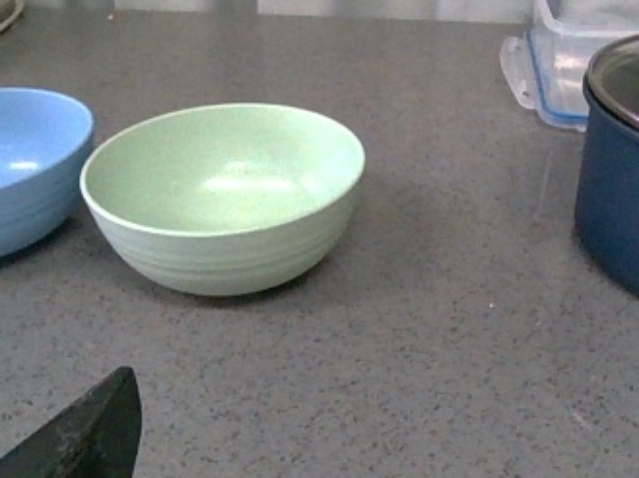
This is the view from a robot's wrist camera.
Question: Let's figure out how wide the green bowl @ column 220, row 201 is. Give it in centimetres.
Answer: 12.4 cm

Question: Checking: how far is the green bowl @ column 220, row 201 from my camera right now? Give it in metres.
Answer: 0.429 m

